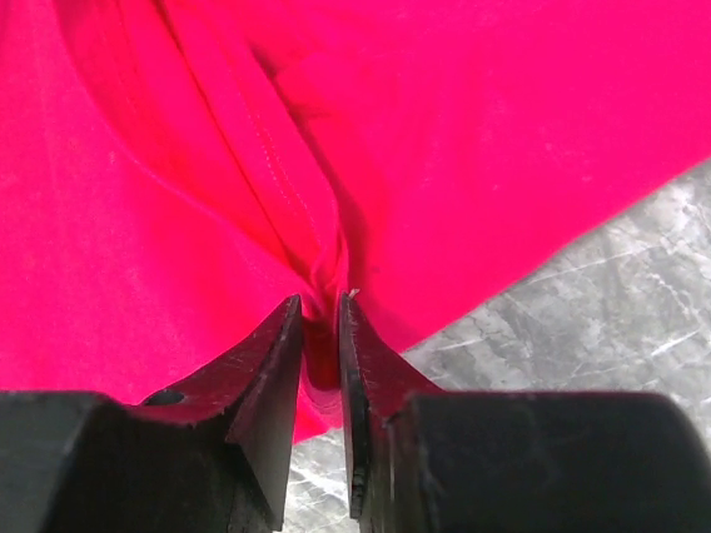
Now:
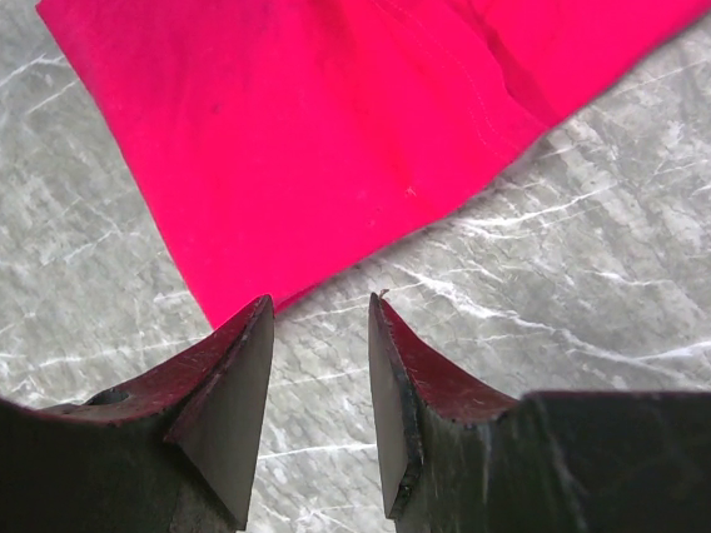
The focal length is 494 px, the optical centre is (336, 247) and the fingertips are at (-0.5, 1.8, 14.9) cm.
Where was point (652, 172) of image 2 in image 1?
[569, 374]
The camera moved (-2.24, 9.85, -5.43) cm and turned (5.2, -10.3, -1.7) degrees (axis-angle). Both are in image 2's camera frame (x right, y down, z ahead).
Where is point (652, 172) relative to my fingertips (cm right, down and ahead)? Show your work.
Match in image 1: (569, 374)
Lens distortion: small
With the camera's turn undone = (569, 374) rotated by (-5.2, 10.3, 1.7) degrees = (693, 450)
Parallax in y = 450 − 172 = 278 px
Pixels from centre = 450 − 247 = 203 px
Depth = (focal length × move down − pixels from centre × move ahead) / parallax = (494 × 9.85 − 203 × (-5.43)) / 278 = (4865.9 − (-1102.29)) / 278 = 5968.19 / 278 = 21.5 cm
Right of the camera ≈ 13.9 cm
Down from the camera ≈ -3.3 cm
From the fingertips = (right, down, depth) − fingertips = (13.9, -3.3, 21.5) − (-0.5, 1.8, 14.9) = (14.4, -5.1, 6.6) cm
Would closing now pinch that exact spot? no
